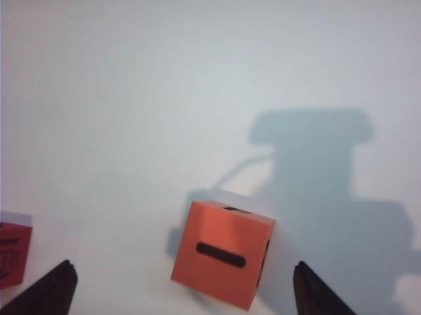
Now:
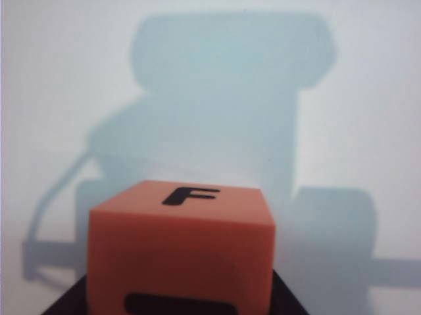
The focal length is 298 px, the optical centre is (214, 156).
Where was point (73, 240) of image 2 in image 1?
[176, 236]
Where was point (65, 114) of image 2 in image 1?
[181, 167]
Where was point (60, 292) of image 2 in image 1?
[165, 267]
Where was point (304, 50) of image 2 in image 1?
[309, 140]
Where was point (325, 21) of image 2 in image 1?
[321, 125]
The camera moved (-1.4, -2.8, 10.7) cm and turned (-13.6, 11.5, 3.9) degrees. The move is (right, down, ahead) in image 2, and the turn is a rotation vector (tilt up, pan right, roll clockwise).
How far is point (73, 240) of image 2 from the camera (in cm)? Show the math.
Match in image 1: (176, 236)
Lens distortion: small
With the camera's turn undone = (176, 236) rotated by (13.6, -11.5, -3.9) degrees = (118, 170)
Shift in y = 170 − 240 = -70 px
Pixels from centre = 170 − 156 = 14 px
Depth = (focal length × move down − pixels from centre × move ahead) / shift = (298 × (-2.8) − 14 × 10.7) / (-70) = (-834.4 − 149.8) / (-70) = -984.2 / (-70) = 14.1 cm
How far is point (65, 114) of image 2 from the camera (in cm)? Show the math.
Match in image 1: (181, 167)
Lens distortion: small
With the camera's turn undone = (181, 167) rotated by (13.6, -11.5, -3.9) degrees = (115, 99)
Shift in x = 115 − 65 = 50 px
Pixels from centre = 115 − 214 = -99 px
Depth = (focal length × move right − pixels from centre × move ahead) / shift = (298 × (-1.4) − (-99) × 10.7) / 50 = (-417.2 − (-1059.3)) / 50 = 642.1 / 50 = 12.8 cm
